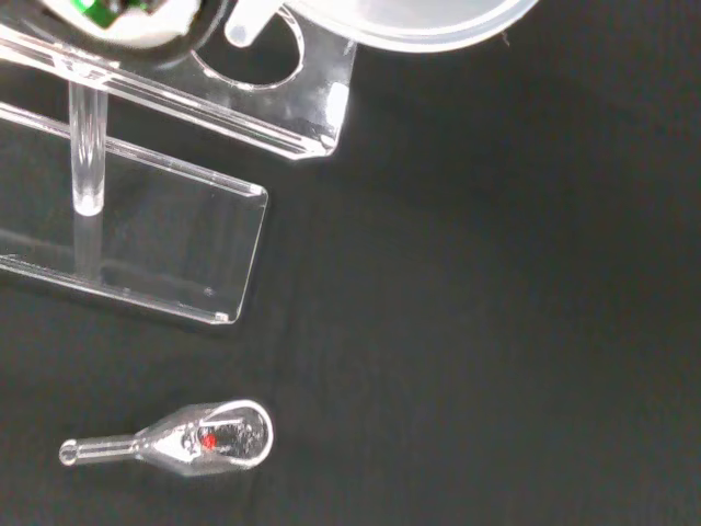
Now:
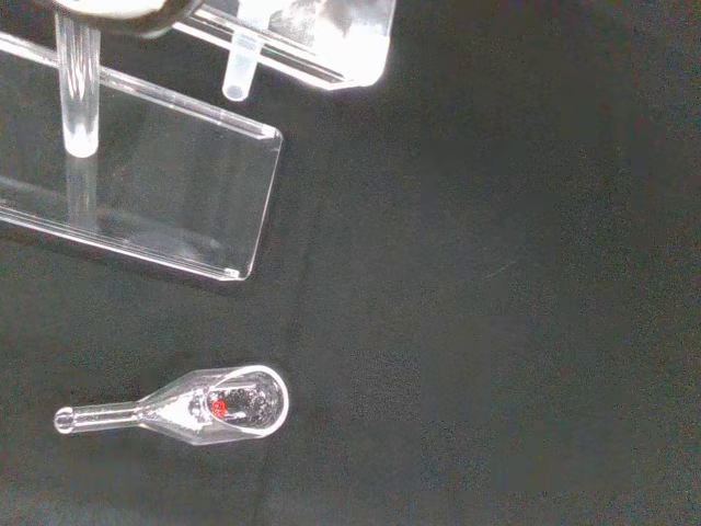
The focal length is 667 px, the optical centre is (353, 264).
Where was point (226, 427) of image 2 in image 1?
[215, 459]
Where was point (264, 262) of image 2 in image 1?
[252, 307]
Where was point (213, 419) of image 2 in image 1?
[203, 451]
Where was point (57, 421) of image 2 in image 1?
[62, 453]
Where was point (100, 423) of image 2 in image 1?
[100, 455]
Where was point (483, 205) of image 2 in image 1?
[454, 254]
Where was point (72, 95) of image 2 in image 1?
[82, 162]
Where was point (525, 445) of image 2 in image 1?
[496, 476]
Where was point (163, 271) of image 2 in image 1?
[160, 316]
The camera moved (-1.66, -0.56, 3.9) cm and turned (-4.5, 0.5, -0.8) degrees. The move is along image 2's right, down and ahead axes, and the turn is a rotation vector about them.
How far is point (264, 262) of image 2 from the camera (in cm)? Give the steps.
Same point in image 1: (252, 307)
Lens distortion: small
With the camera's turn undone = (252, 307) rotated by (4.5, -0.5, 0.8) degrees = (246, 253)
Disparity in x = 246 - 264 = -18 px
Pixels from centre = 246 - 353 = -107 px
Depth = (focal length · move right - pixels from centre · move ahead) / disparity = (667 · (-1.66) - (-107) · 3.9) / (-18) = (-1107.22 - (-417.3)) / (-18) = -689.92 / (-18) = 38.3 cm
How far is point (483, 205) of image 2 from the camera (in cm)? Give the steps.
Same point in image 1: (454, 254)
Lens distortion: small
With the camera's turn undone = (454, 254) rotated by (4.5, -0.5, 0.8) degrees = (449, 203)
Disparity in x = 449 - 483 = -34 px
Pixels from centre = 449 - 353 = 96 px
Depth = (focal length · move right - pixels from centre · move ahead) / disparity = (667 · (-1.66) - 96 · 3.9) / (-34) = (-1107.22 - 374.4) / (-34) = -1481.62 / (-34) = 43.6 cm
